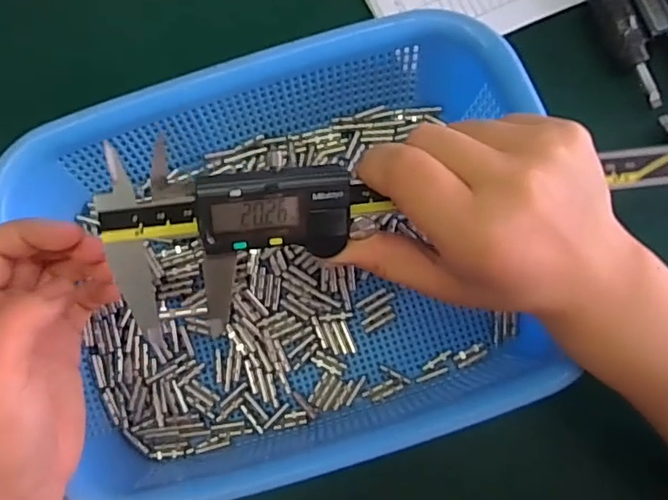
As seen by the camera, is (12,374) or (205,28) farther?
(205,28)

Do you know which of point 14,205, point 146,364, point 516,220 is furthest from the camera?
point 146,364

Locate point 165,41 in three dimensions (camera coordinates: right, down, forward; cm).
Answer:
(-20.4, -25.2, 71.1)

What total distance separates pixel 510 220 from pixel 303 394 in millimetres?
178

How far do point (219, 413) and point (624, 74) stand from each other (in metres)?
0.324

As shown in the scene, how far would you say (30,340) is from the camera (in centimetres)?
22.5

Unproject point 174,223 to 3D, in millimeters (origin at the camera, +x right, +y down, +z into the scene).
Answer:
(-62, -10, 224)

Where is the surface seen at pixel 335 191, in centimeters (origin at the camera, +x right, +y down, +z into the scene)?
(0.0, -2.3, 22.6)

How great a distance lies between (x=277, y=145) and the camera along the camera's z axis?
37.0cm

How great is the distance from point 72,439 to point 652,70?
0.383 meters

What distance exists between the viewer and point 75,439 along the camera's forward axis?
256 millimetres

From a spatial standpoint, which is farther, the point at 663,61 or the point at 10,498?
the point at 663,61

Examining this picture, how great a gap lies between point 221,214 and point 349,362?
15.1cm

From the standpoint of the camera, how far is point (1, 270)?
0.244 metres

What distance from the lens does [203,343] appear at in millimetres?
343

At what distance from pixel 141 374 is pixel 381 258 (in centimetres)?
17.6

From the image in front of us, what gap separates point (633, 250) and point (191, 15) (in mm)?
618

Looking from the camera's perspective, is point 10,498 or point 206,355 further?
point 206,355

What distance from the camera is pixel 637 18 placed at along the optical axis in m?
0.371

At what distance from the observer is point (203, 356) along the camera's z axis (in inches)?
13.44

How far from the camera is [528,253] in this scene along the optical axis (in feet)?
0.707

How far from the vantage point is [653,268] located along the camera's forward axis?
24.7 centimetres

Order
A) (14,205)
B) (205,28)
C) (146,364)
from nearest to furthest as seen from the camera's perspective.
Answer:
1. (14,205)
2. (146,364)
3. (205,28)
